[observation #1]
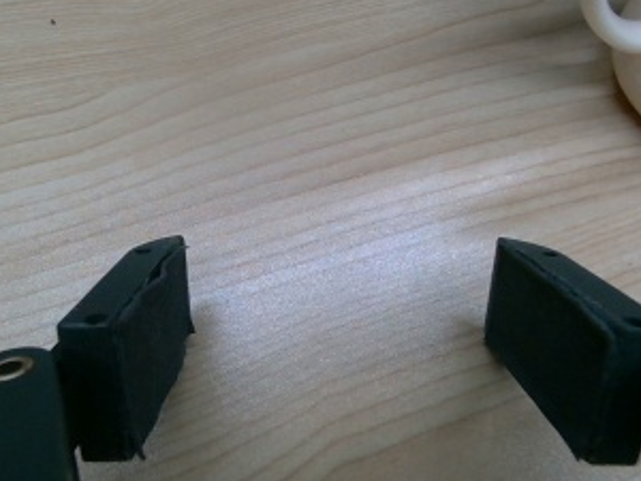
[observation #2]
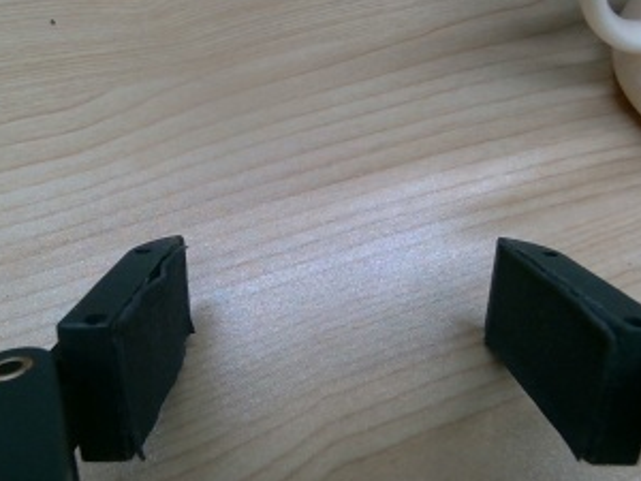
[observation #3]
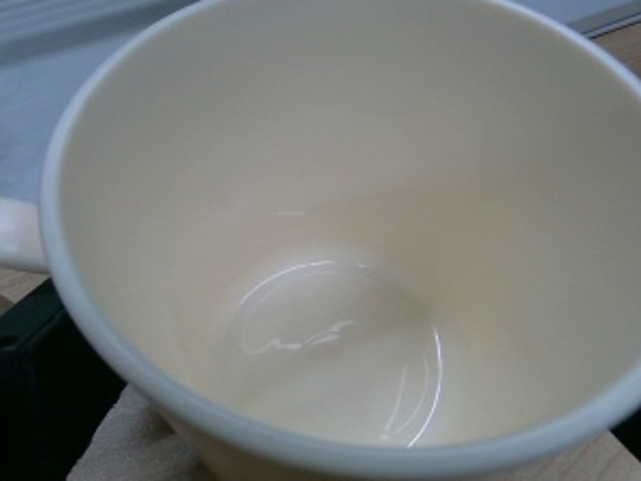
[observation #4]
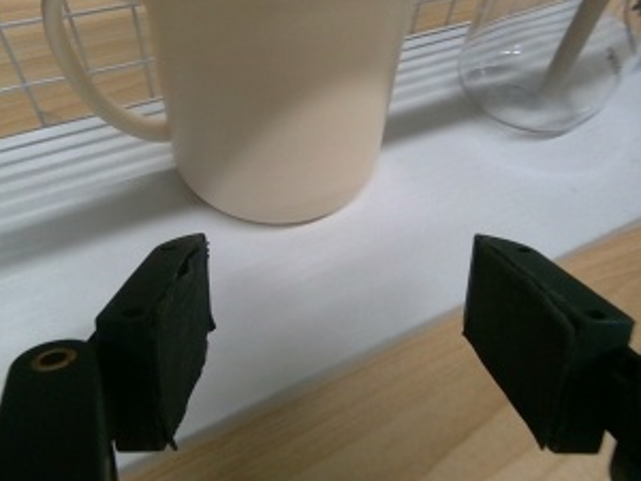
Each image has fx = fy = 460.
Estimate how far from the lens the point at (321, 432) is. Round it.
Around 15cm
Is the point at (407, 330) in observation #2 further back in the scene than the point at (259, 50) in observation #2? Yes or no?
No
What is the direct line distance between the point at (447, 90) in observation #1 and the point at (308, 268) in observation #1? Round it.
Around 8cm
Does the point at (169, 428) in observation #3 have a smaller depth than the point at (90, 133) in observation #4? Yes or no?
Yes
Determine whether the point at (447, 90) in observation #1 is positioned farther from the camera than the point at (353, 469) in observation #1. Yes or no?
Yes
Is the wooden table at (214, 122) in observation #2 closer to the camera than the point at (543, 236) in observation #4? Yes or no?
Yes
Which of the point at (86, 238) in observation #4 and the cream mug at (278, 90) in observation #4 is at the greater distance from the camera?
The point at (86, 238) in observation #4
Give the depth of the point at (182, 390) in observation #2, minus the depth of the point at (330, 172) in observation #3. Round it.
-2cm
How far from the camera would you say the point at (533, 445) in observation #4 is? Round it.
Around 16cm
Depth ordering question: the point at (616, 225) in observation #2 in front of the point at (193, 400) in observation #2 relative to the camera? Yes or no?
No
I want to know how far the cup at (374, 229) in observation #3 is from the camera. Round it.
Around 13cm
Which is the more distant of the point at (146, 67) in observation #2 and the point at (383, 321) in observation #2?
The point at (146, 67) in observation #2
